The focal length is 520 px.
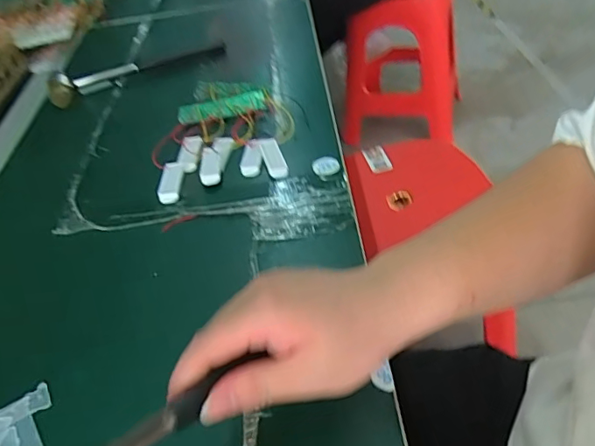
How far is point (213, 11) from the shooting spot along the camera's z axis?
36.79 inches

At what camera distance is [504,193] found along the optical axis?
0.366 m

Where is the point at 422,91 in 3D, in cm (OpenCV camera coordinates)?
(42.2, -44.5, 174.4)

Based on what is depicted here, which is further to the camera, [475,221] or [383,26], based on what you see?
[383,26]

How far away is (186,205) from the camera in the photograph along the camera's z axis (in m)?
0.534

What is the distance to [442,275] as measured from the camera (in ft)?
1.039

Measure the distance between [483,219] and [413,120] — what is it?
1.471 meters

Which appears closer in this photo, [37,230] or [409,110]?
[37,230]

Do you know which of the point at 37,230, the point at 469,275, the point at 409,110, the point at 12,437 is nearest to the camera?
the point at 469,275

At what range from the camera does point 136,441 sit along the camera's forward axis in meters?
0.259

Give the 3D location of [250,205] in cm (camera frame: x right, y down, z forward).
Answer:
(-4.5, -1.7, 51.7)

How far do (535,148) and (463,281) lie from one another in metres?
1.710

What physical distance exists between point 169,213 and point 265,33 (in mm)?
447

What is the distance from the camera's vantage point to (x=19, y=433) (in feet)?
1.213

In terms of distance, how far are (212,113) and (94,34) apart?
45.3 centimetres

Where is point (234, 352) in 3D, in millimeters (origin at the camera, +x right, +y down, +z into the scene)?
(-34, 71, 287)

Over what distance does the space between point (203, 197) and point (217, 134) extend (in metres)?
0.109

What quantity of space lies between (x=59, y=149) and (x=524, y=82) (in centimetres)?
177.1

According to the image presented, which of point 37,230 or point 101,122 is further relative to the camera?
point 101,122

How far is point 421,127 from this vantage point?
1761 millimetres

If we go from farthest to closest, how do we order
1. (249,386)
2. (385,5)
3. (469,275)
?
1. (385,5)
2. (469,275)
3. (249,386)

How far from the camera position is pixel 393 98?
70.97 inches

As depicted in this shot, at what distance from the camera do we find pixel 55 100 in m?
0.719
